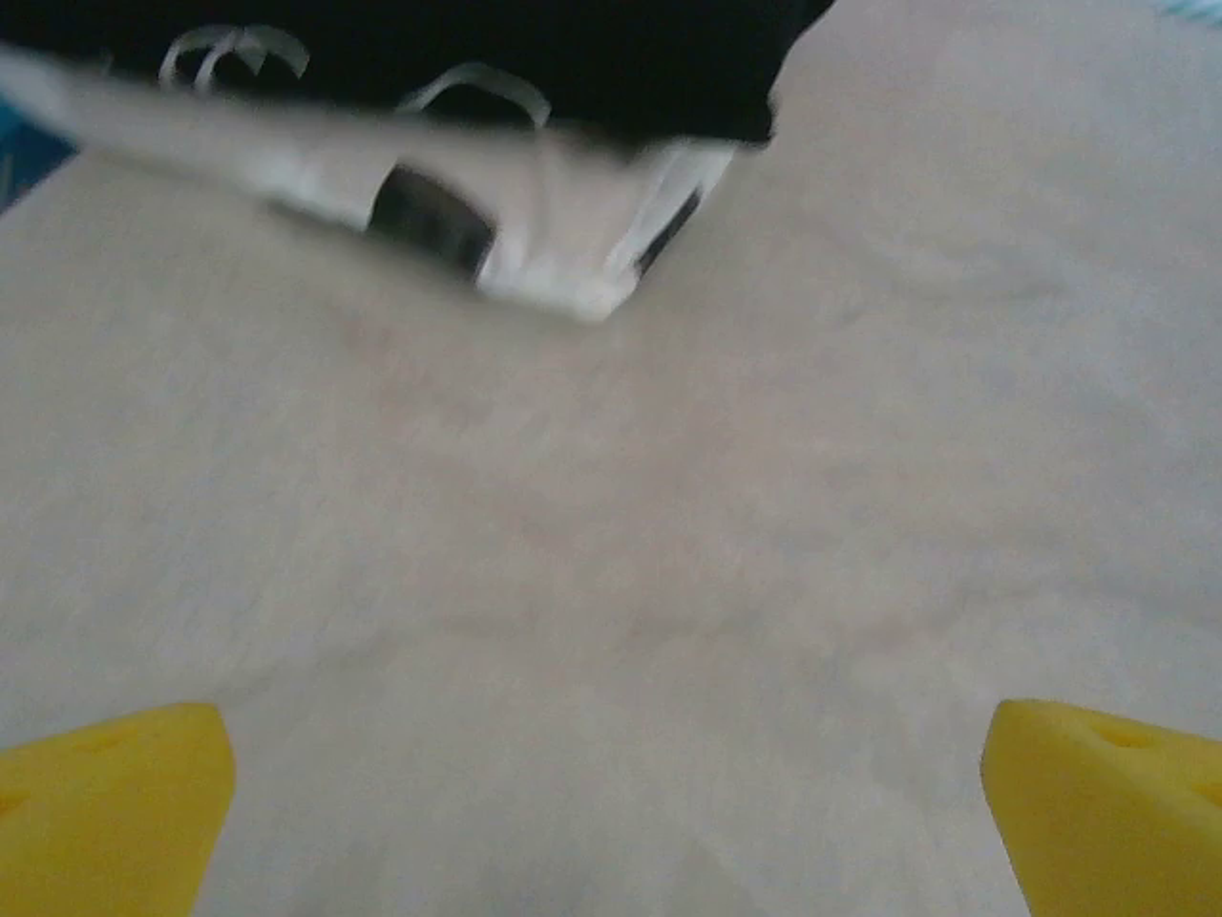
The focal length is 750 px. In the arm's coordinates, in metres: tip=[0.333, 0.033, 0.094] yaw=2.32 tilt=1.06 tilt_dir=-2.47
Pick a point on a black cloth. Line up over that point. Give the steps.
Black cloth: pixel (638, 67)
Where the gripper would land: (558, 835)
Error right in the image ≈ 0.012 m
Error up in the image ≈ 0.174 m
Image right, in the arm's axes = (cos(yaw), sin(yaw)) = (cos(2.32), sin(2.32)) = (-0.681, 0.732)
Image up, in the arm's axes = (-sin(yaw), cos(yaw)) = (-0.732, -0.681)
Move = error right × image right + error up × image up = 0.012 × (-0.681, 0.732) + 0.174 × (-0.732, -0.681) = (-0.136, -0.110) m
Target = tip + move = (0.333, 0.033) + (-0.136, -0.110) = (0.197, -0.077) m
Length of the move = √((-0.136)² + (-0.110)²) = 0.175 m
Already lined up (within 0.02 m)? 0.175 ≥ 0.02, so no
